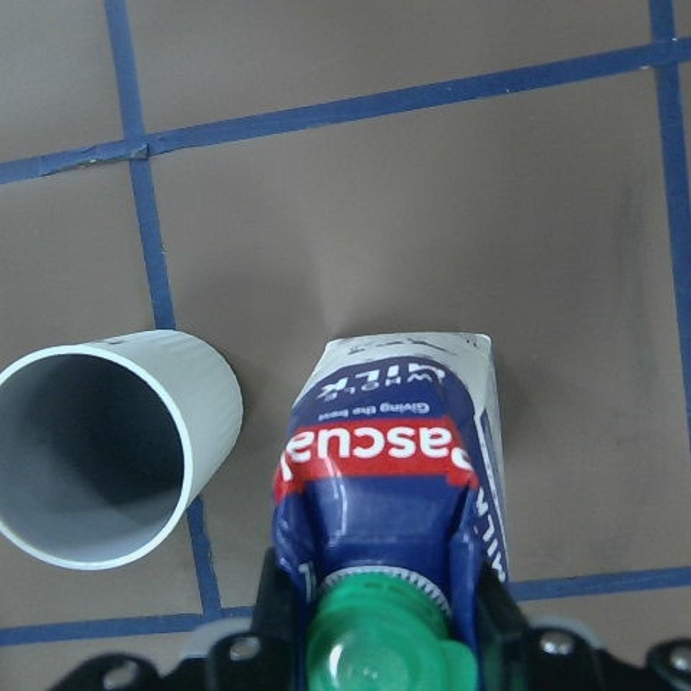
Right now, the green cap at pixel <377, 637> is 1.3 in from the gripper tips.
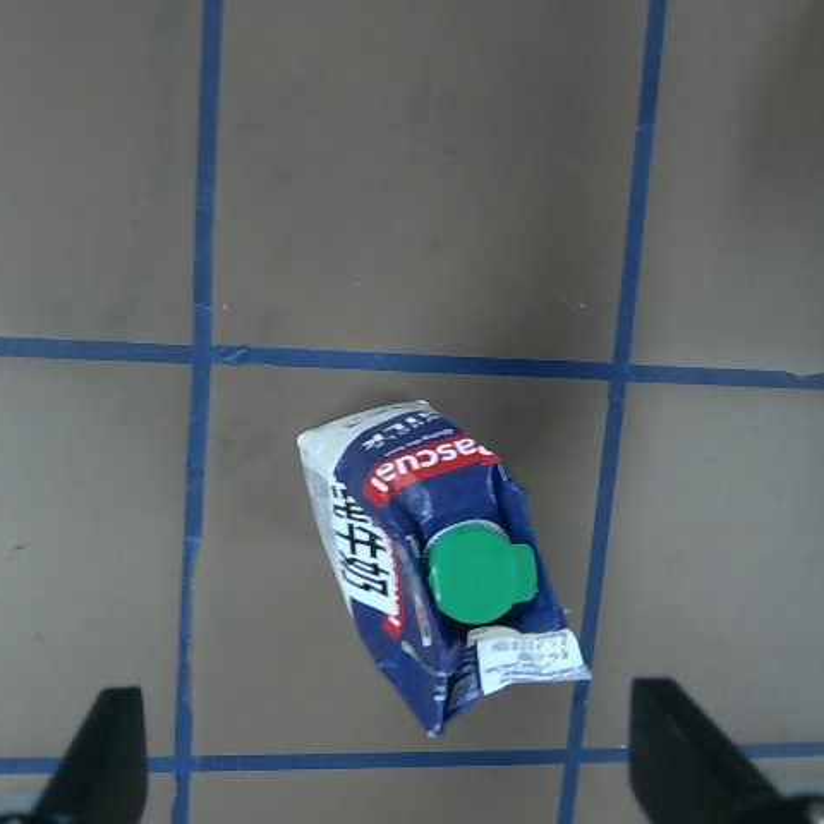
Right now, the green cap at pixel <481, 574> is 4.1 in from the gripper tips.
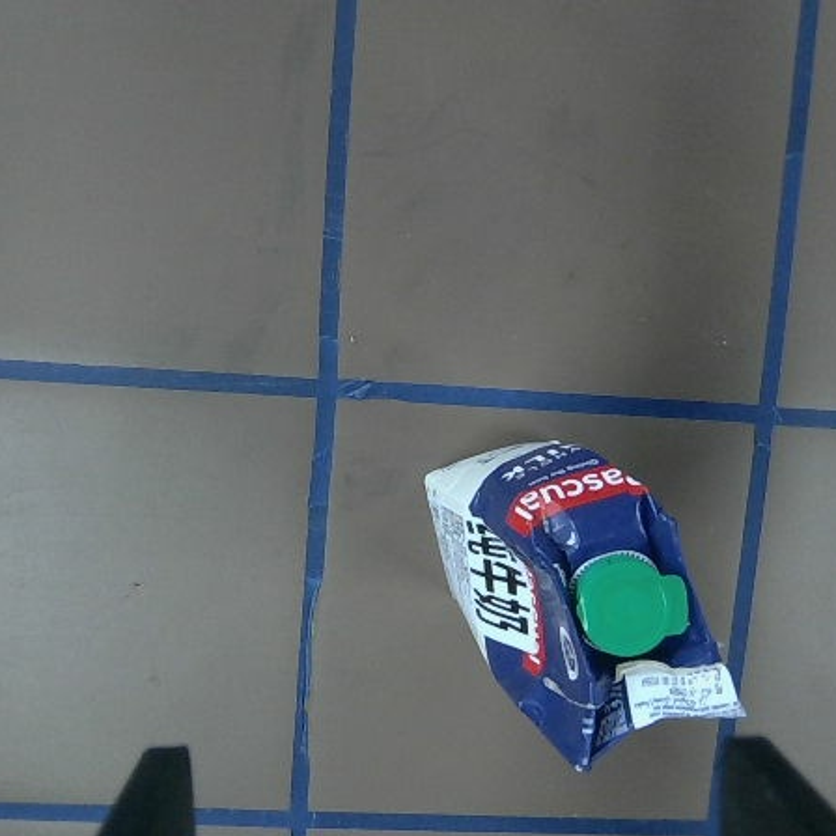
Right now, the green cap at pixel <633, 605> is 5.0 in from the gripper tips.
